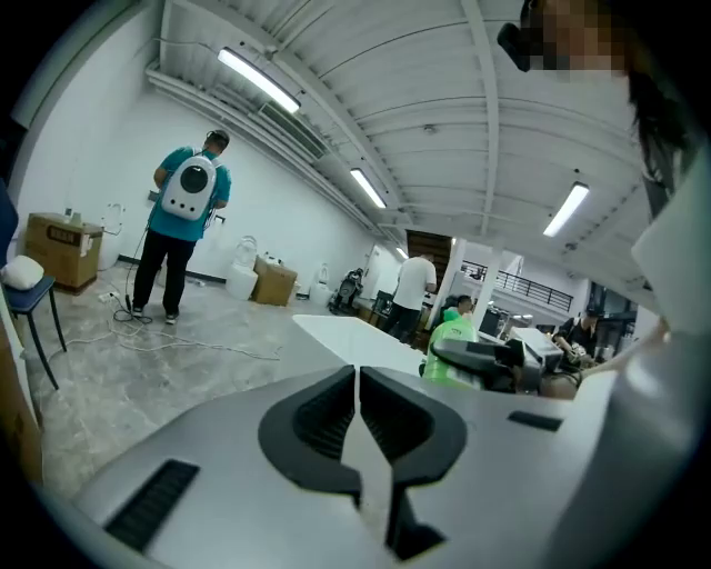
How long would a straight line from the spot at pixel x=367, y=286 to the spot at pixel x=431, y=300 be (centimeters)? About 245.3 centimeters apart.
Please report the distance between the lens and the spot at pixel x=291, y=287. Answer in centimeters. That's 293.3 centimeters.
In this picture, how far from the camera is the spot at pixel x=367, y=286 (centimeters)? It's about 603.3 centimeters away.
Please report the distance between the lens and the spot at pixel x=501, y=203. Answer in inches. That's 84.3 inches.
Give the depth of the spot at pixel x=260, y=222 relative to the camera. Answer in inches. About 113.2 inches.
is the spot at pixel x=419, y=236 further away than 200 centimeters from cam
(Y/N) Y
